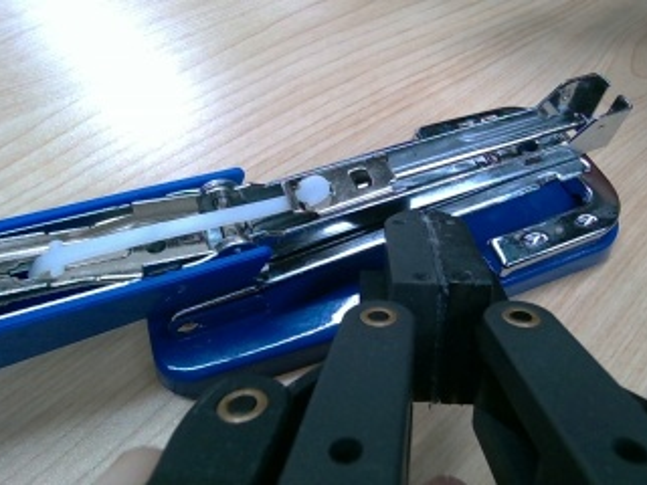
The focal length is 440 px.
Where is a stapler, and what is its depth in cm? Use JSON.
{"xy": [219, 257], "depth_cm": 8.9}
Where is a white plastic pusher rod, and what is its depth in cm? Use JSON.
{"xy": [63, 255], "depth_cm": 8.4}
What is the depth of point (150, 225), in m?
0.090
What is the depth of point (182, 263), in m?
0.088
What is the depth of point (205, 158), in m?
0.145
